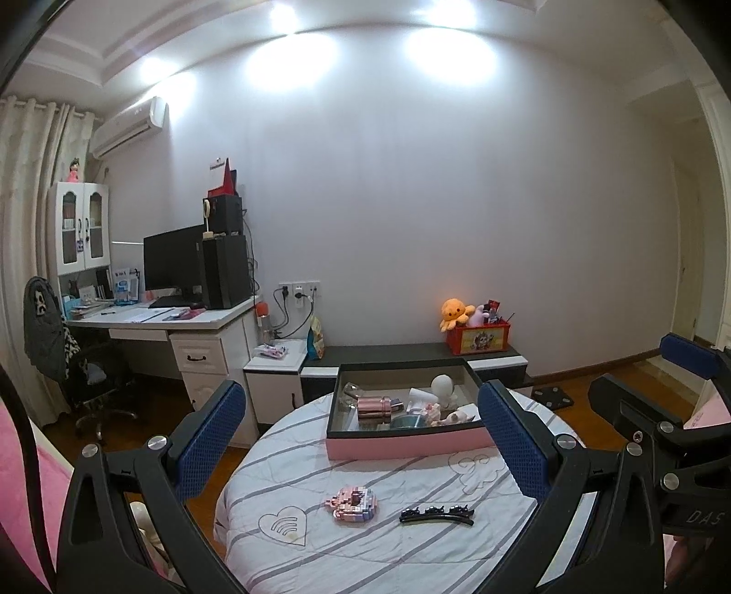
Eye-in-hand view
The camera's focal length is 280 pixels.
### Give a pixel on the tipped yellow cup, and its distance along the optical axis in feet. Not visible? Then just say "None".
None

### Give the pixel coordinates of the white desk. Not visible? Then just say "None".
x=182, y=326

### Is there a round striped table in this image? Reply YES or NO.
YES

### Say which is more distant from the camera: the surface at x=287, y=152 or the black hair clip @ x=436, y=514. Not visible? Then just say "None".
the surface at x=287, y=152

